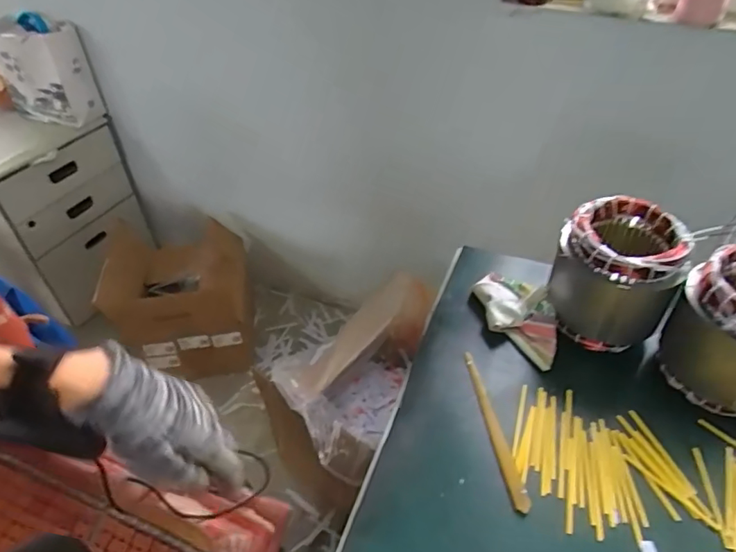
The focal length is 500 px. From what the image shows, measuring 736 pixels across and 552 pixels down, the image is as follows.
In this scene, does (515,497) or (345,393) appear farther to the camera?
(345,393)

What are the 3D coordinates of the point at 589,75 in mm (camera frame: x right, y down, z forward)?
(480, -434, 1060)

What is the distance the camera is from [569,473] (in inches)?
21.28

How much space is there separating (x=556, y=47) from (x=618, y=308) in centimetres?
68.4

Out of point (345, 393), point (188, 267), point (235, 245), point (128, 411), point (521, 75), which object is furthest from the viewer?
point (235, 245)

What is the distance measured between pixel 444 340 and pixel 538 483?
0.219 metres

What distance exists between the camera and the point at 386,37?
1.117 m

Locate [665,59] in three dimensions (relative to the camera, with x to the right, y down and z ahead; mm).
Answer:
(582, -423, 947)

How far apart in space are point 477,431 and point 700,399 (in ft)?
0.903

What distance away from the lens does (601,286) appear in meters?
0.593

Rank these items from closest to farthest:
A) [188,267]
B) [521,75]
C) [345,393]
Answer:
[521,75]
[345,393]
[188,267]

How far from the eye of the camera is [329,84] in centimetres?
129.9

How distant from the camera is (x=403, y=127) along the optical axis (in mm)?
1364

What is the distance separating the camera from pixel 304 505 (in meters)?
1.249

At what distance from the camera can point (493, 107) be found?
4.003 feet

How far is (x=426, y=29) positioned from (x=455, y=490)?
0.914m

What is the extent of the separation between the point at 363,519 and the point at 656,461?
33.3 cm

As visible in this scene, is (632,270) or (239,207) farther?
(239,207)

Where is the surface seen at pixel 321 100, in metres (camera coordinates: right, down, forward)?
(-0.124, -0.476, 1.367)

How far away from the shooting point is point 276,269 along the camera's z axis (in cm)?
166.8

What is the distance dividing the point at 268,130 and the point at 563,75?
0.862m

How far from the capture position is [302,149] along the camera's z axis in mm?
1509

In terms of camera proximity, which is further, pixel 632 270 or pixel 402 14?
pixel 402 14
